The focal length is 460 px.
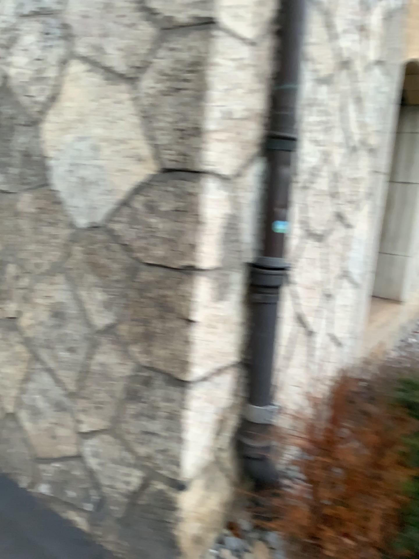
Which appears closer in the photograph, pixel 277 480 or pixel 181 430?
pixel 181 430

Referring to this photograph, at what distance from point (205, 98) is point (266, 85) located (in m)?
0.26

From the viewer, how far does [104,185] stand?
5.61ft

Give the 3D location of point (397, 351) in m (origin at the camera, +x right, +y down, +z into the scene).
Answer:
(1.26, 0.52, 3.09)

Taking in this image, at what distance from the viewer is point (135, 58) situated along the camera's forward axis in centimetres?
155

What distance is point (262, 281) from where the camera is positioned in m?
1.74

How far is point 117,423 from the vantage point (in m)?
1.82

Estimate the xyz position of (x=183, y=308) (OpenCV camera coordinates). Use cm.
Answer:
(-9, 12, 156)

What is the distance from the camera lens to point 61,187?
6.12 ft

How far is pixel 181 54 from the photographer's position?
4.74 feet

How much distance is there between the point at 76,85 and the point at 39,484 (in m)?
1.80

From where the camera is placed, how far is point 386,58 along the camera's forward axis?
251 cm

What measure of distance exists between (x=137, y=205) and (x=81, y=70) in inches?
22.7

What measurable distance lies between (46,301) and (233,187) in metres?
1.03

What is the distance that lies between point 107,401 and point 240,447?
22.3 inches

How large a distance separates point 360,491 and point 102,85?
5.86 feet

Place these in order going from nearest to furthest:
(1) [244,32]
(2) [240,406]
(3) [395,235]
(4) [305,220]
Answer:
(1) [244,32]
(2) [240,406]
(4) [305,220]
(3) [395,235]

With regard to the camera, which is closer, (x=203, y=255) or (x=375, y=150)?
(x=203, y=255)

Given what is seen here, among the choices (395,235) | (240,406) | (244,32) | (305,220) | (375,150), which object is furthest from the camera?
(395,235)

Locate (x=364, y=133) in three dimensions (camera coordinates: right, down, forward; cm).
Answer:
(83, -74, 244)

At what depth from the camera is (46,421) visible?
6.93ft

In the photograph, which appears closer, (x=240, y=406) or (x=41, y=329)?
(x=240, y=406)

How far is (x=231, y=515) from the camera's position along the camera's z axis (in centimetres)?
188
